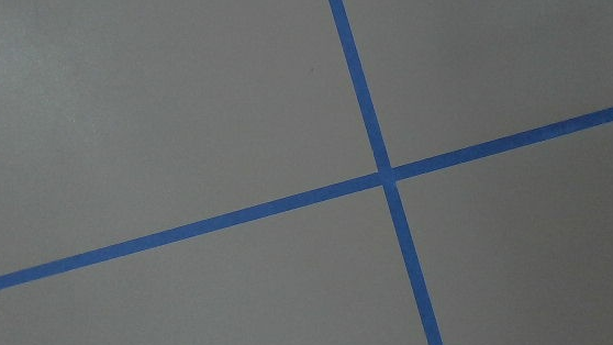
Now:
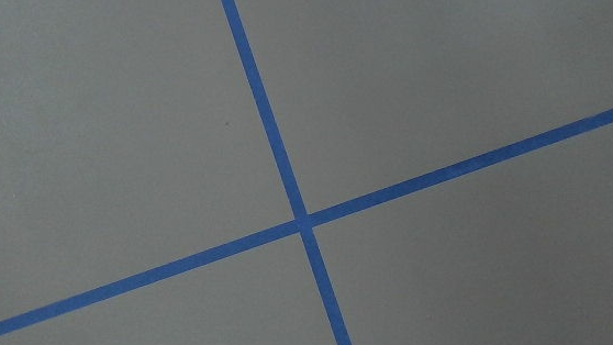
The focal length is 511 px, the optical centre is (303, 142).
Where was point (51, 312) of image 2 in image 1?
[128, 249]
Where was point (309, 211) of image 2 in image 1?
[393, 164]
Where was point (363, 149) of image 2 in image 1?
[453, 104]
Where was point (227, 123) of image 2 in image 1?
[313, 69]
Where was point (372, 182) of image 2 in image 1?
[462, 139]
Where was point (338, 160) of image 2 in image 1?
[427, 114]
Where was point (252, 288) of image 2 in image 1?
[330, 238]
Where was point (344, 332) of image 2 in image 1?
[423, 289]
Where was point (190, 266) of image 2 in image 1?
[269, 212]
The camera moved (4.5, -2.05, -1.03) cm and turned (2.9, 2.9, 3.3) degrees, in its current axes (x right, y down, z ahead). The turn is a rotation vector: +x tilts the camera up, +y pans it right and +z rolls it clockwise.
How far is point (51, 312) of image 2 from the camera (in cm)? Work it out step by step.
Same point in image 1: (128, 249)
Lens distortion: small
Corrected for the turn = (128, 249) rotated by (-2.9, -2.9, -3.3) degrees = (104, 290)
Disparity in x = 104 − 51 = 53 px
Pixels from centre = 104 − 303 = -199 px
Depth = (focal length × move right − pixels from centre × move ahead) ÷ disparity = (511 × 4.5 − (-199) × (-1.03)) ÷ 53 = (2299.5 − 204.97) ÷ 53 = 2094.53 ÷ 53 = 39.5 cm
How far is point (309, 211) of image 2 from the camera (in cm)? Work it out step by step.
Same point in image 1: (393, 164)
Lens distortion: small
Corrected for the turn = (393, 164) rotated by (-2.9, -2.9, -3.3) degrees = (369, 185)
Disparity in x = 369 − 309 = 60 px
Pixels from centre = 369 − 303 = 66 px
Depth = (focal length × move right − pixels from centre × move ahead) ÷ disparity = (511 × 4.5 − 66 × (-1.03)) ÷ 60 = (2299.5 − (-67.98)) ÷ 60 = 2367.48 ÷ 60 = 39.5 cm
